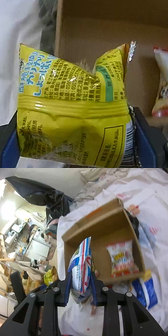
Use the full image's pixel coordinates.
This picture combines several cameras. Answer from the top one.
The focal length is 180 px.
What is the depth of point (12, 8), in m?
0.360
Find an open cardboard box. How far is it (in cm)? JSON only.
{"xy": [135, 7], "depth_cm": 27.6}
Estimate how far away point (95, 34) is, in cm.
30.9
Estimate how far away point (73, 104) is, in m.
0.084
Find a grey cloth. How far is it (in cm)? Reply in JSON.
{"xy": [48, 13], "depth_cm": 32.8}
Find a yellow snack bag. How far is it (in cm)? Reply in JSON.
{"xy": [74, 107], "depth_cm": 8.3}
